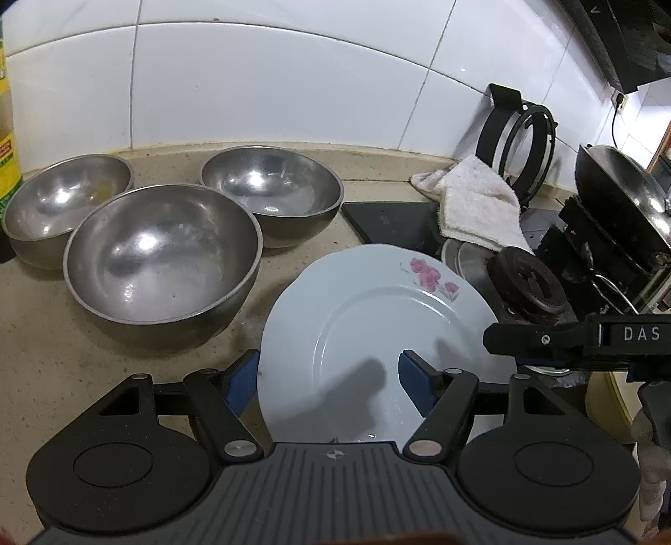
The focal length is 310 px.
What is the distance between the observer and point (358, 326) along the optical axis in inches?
6.84

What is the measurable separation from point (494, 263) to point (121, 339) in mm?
317

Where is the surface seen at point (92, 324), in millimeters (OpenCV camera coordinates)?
(-159, 28, 158)

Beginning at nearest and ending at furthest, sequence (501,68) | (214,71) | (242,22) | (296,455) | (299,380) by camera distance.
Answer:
(296,455) < (299,380) < (242,22) < (214,71) < (501,68)

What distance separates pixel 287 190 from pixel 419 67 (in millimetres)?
238

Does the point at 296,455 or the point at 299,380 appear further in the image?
the point at 299,380

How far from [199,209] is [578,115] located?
873mm

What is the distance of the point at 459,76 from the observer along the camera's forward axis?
0.338 meters

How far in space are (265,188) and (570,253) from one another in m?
0.559

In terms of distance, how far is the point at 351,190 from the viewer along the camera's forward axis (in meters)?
0.363

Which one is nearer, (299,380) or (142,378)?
(142,378)

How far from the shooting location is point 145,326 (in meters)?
0.113

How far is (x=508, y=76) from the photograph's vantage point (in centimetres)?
36.5

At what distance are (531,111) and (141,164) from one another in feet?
1.686

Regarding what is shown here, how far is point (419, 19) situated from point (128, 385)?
0.412m

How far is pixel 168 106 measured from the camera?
22.6 cm

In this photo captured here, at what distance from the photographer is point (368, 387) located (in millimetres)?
156

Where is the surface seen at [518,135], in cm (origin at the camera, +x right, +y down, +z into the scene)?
(35.7, -28.7, 48.2)

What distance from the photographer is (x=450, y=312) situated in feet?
0.640

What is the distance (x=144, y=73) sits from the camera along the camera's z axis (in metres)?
0.189

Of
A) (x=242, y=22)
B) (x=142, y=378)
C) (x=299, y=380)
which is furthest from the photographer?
(x=242, y=22)

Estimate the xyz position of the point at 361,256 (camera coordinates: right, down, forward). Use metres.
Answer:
(0.017, -0.017, 0.197)
